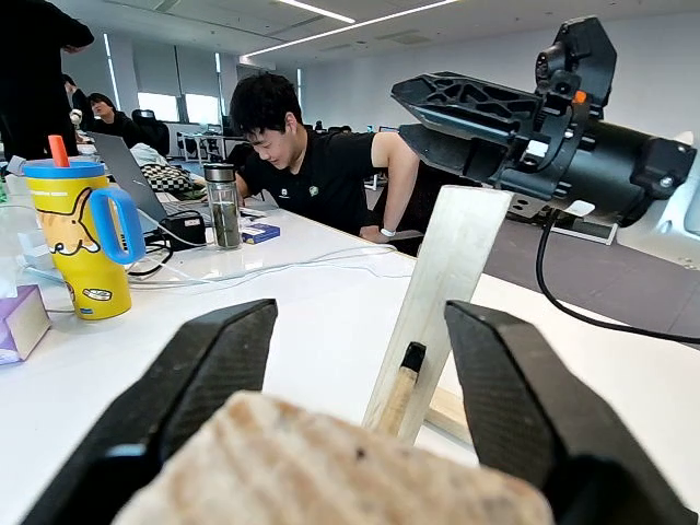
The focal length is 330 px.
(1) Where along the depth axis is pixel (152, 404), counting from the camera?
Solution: Roughly 0.053 m
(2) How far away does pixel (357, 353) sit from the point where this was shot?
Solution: Roughly 0.428 m
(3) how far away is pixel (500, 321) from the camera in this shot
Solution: Roughly 0.075 m
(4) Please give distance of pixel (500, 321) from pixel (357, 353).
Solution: Roughly 0.363 m
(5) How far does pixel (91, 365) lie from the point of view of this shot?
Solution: Roughly 0.379 m
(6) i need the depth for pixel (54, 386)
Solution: Roughly 0.347 m
